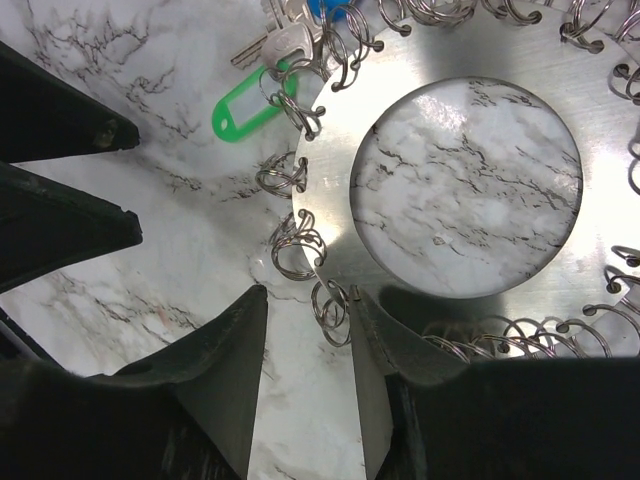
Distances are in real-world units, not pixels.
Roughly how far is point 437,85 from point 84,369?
0.276 meters

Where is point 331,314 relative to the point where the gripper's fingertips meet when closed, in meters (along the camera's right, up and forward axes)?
(0.010, -0.015, 0.038)

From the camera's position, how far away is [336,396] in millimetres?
193

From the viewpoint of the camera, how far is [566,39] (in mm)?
137

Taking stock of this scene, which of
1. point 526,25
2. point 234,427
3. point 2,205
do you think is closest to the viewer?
point 234,427

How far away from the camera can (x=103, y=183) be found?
22.9 cm

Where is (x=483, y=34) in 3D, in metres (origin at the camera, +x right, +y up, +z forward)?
(0.060, 0.078, 0.146)

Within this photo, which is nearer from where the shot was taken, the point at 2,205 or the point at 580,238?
the point at 2,205

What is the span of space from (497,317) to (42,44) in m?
0.289

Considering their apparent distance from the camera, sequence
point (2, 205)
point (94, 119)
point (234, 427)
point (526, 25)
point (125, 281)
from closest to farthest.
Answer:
point (234, 427)
point (2, 205)
point (526, 25)
point (94, 119)
point (125, 281)

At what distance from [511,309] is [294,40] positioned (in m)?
0.146

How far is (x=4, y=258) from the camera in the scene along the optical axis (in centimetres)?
12.6

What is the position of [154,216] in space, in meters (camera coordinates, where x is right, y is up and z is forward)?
(-0.094, 0.014, 0.219)

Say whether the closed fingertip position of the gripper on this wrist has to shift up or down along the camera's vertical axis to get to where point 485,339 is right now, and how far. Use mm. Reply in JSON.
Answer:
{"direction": "down", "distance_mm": 20}

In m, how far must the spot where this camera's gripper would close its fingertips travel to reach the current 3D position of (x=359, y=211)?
0.048

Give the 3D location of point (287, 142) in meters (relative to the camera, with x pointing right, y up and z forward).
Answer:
(-0.016, 0.046, 0.183)

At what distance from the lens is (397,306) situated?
0.172 meters

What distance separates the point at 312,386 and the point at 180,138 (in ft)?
0.474

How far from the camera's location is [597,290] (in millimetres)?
144

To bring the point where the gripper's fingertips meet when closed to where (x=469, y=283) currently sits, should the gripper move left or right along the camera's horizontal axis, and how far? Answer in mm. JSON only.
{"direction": "right", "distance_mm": 67}

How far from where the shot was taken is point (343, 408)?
19.3cm

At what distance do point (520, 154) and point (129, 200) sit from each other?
7.91 inches

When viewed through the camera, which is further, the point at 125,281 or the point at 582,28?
the point at 125,281

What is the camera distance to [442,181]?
16.0 cm

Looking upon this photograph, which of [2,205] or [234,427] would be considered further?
[2,205]

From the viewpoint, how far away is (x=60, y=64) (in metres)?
0.228

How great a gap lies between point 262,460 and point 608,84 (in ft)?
0.773
